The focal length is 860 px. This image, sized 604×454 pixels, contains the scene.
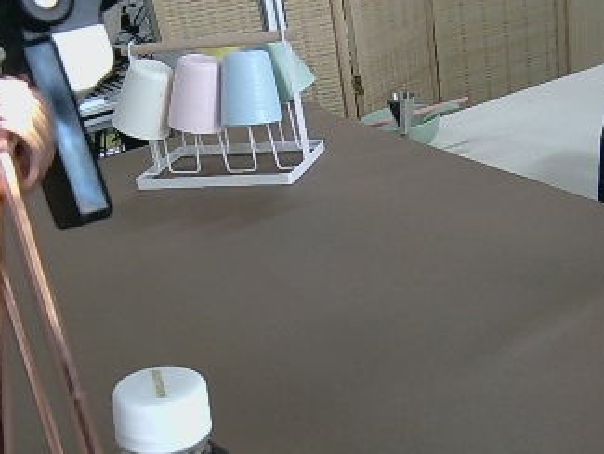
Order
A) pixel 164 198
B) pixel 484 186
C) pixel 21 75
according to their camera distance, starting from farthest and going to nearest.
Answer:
1. pixel 164 198
2. pixel 484 186
3. pixel 21 75

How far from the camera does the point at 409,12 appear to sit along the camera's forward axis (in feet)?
7.027

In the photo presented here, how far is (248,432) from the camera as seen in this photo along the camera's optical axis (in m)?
0.608

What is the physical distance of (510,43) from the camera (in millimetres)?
2363

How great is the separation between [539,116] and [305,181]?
1.936 feet

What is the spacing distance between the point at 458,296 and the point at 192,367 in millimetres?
235

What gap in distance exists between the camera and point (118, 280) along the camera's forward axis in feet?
2.941

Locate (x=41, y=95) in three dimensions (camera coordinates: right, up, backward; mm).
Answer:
(-50, 25, -167)

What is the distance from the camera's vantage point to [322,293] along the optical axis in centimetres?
79.0

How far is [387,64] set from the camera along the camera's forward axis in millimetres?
2075

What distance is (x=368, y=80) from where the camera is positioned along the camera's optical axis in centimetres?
200.9

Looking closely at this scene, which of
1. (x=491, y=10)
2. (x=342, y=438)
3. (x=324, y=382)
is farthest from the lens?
(x=491, y=10)

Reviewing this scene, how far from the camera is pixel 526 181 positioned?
0.953 metres

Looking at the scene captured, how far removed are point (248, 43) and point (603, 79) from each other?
827 mm

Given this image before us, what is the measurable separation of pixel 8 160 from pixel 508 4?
2325mm

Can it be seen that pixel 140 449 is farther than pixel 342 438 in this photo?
No

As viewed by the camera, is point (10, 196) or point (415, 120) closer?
point (10, 196)

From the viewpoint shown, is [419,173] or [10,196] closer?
[10,196]

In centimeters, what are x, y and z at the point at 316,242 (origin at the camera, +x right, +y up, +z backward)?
(1.6, -1.7, -89.5)

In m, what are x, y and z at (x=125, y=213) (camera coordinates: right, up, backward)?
(-0.221, 0.017, -1.083)

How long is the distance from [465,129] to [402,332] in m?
0.851

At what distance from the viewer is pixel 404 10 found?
6.940ft

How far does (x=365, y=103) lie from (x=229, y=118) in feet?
3.198
